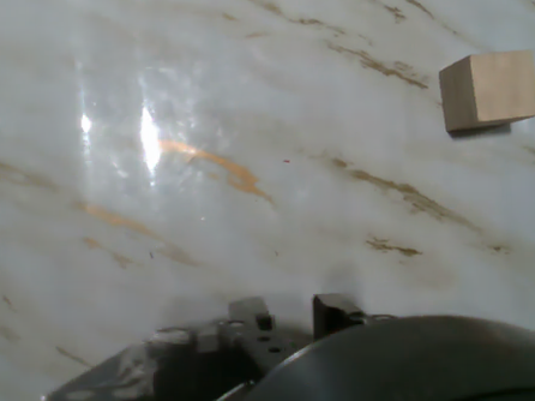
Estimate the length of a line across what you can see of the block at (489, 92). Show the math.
Physical span ≈ 5.1 cm
Edge pixels: (483, 54), (494, 123)
Span in the image = √((494 - 483)² + (123 - 54)²) = 70 px
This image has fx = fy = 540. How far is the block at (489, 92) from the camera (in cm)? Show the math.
Distance from the camera = focal length × physical span / span in the image = 540 × 5.1 / 70 = 39.3 cm
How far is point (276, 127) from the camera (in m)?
0.44
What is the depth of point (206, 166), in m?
0.43
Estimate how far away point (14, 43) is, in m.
0.43
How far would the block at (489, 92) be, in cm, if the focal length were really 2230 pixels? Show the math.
Distance from the camera = focal length × physical span / span in the image = 2230 × 5.1 / 70 = 162.5 cm
